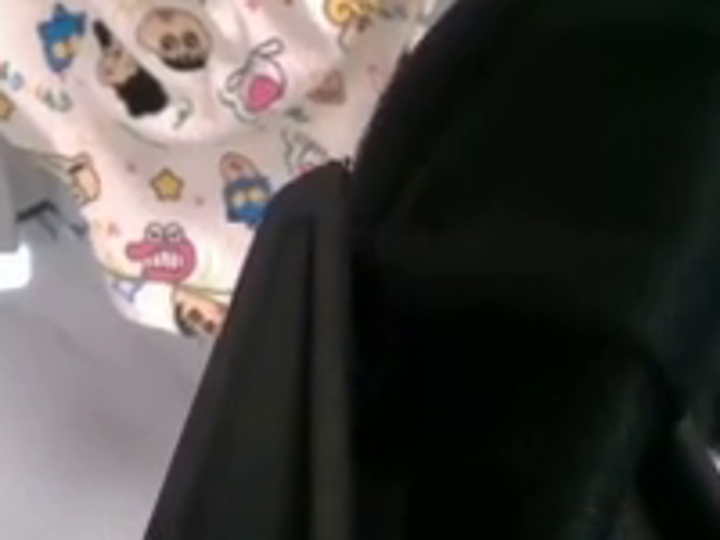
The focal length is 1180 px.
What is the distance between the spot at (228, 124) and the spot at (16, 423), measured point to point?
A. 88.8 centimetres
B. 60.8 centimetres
A
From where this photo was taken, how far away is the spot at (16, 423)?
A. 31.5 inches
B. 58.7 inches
B
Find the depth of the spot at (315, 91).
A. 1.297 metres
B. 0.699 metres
B
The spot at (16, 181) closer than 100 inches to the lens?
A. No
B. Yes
B
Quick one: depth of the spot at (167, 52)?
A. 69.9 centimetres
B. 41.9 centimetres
A
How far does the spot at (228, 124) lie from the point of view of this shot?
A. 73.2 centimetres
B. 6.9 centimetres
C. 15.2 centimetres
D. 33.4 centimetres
A
